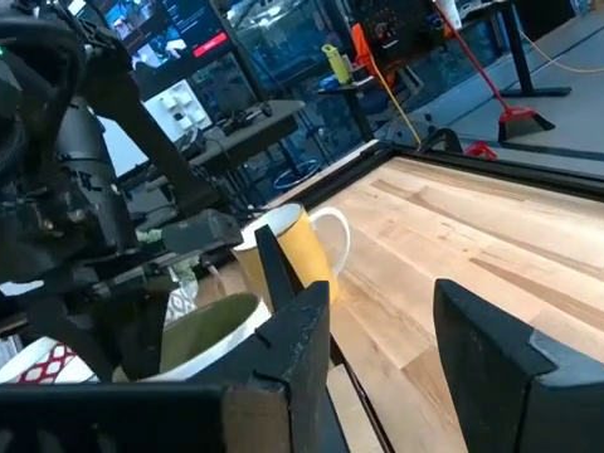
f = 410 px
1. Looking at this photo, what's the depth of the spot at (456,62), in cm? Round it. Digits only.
363
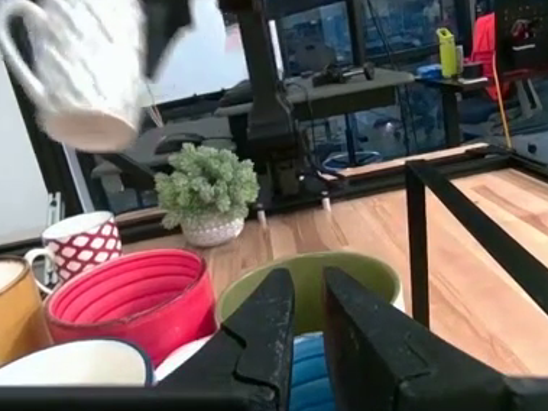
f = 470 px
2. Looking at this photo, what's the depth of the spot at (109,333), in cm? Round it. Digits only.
21
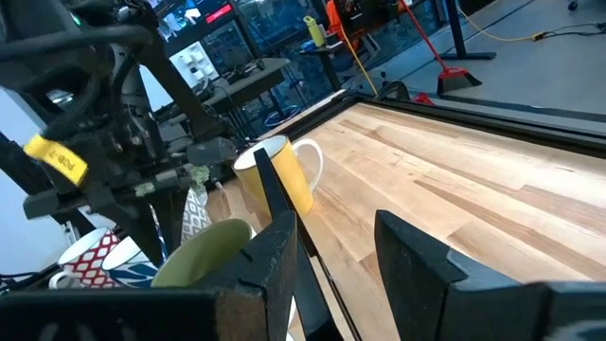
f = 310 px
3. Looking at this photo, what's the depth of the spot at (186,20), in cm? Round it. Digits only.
106
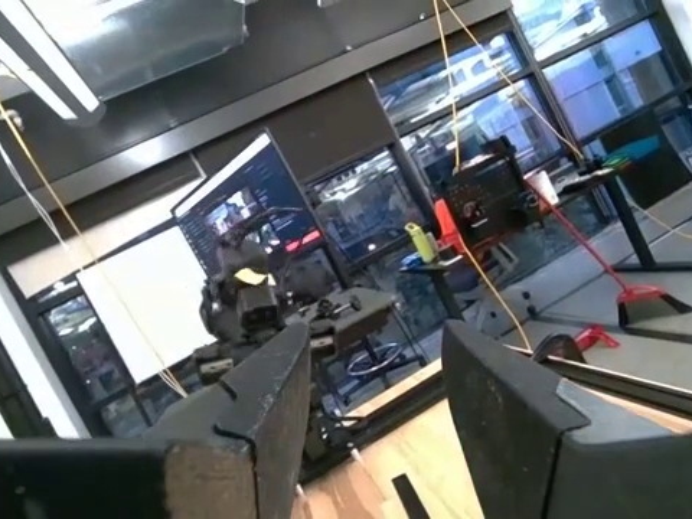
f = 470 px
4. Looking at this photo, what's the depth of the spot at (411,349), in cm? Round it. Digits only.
358
